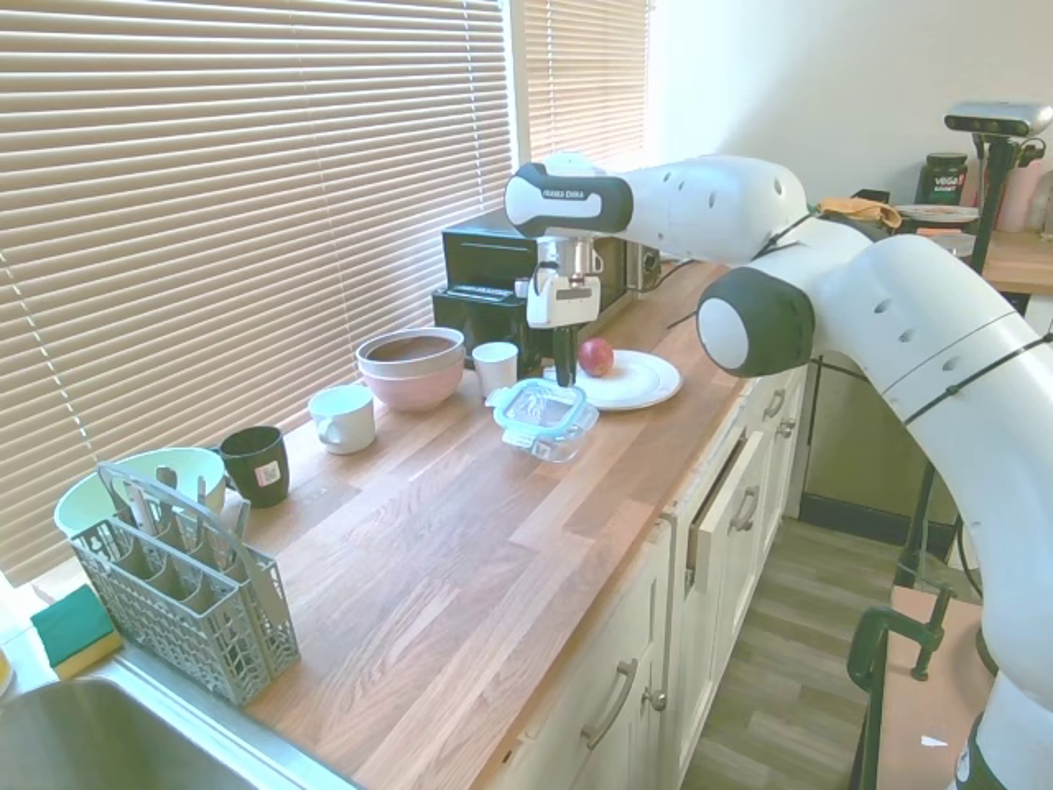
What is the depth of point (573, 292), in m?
1.009
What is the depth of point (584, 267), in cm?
97.9
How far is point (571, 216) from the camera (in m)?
0.777
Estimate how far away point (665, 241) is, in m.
0.708
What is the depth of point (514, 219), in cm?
86.8
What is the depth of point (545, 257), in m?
0.979
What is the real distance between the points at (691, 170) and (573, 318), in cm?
37.2
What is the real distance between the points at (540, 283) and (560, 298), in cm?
5.1
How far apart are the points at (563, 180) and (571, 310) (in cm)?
25.4
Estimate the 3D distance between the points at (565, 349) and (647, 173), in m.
0.361
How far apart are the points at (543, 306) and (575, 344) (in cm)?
12.7
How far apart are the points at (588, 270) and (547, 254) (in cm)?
6.8
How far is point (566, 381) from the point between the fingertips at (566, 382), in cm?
1.0
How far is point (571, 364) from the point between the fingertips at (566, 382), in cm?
3.2
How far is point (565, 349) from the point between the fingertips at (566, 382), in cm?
5.9
